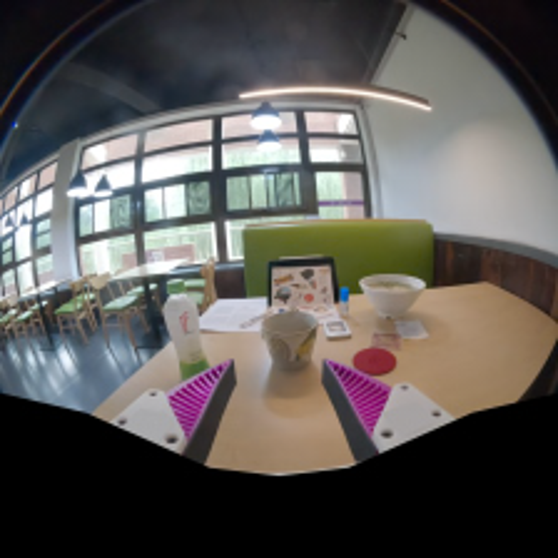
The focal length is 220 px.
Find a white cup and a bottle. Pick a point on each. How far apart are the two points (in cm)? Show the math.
White cup: at (292, 340), depth ≈ 36.0 cm
Bottle: at (185, 335), depth ≈ 32.2 cm
Difference across the image ≈ 17.5 cm
Depth difference = 36.0 - 32.2 = 3.8 cm
Straight-line distance = √(difference across the image² + depth difference²) = √(17.5² + 3.8²) = 17.9 cm
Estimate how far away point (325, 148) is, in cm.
295.5
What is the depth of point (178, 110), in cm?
233.0
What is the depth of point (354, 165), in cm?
300.2
